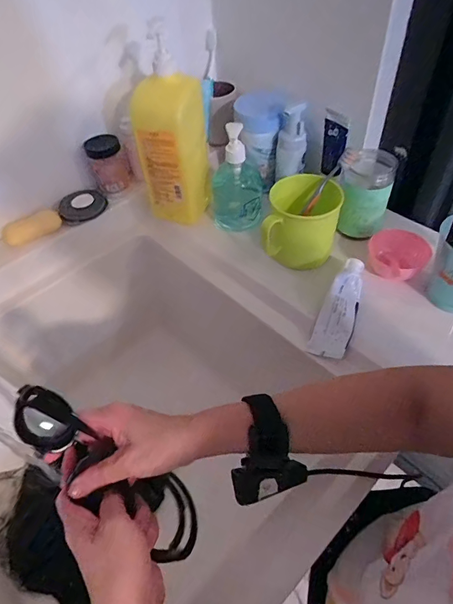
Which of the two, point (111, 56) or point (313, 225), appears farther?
point (111, 56)

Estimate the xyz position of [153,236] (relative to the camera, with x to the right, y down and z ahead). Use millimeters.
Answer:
(-126, -113, 697)

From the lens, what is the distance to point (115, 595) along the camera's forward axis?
281mm

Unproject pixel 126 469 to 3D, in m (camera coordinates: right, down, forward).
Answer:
(-0.085, 0.142, 0.342)

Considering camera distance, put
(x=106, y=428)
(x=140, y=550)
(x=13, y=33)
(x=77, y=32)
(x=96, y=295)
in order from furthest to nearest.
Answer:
(x=96, y=295) → (x=77, y=32) → (x=13, y=33) → (x=106, y=428) → (x=140, y=550)

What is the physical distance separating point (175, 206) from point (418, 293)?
1.326ft

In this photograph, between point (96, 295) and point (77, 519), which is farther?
point (96, 295)

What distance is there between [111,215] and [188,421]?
439 mm

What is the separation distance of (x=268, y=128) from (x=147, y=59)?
0.23 m

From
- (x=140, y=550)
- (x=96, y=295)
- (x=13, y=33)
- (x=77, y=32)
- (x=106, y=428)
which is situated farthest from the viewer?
(x=96, y=295)

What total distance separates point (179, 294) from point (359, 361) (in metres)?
0.33

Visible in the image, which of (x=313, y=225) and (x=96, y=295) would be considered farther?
(x=96, y=295)

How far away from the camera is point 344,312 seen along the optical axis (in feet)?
1.81

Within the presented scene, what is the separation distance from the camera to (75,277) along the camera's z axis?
705 millimetres

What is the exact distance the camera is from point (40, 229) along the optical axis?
0.66 metres

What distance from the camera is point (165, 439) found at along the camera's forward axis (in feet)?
1.15

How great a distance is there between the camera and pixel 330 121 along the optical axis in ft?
2.05

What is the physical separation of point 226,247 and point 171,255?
0.10 metres

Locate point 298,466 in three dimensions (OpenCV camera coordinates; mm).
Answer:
(72, 163, 398)

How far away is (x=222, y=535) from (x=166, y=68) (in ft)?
2.25

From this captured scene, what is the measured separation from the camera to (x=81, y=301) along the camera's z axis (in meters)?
0.72

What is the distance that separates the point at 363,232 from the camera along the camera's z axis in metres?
0.66

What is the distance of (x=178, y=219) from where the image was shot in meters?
0.70
